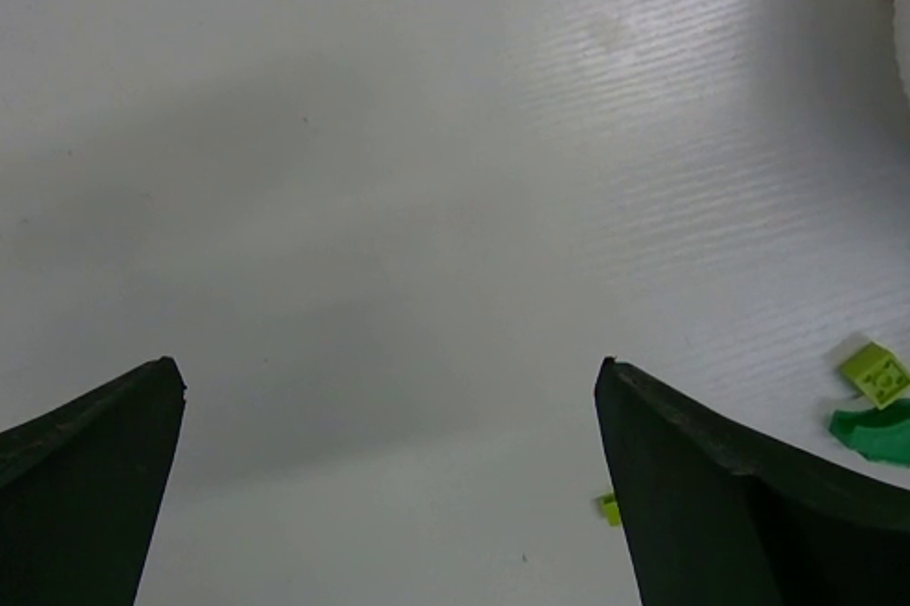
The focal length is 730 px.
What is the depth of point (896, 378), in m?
0.260
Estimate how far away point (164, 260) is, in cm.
27.5
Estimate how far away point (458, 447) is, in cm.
28.7
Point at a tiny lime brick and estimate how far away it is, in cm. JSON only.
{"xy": [875, 369], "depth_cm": 26.0}
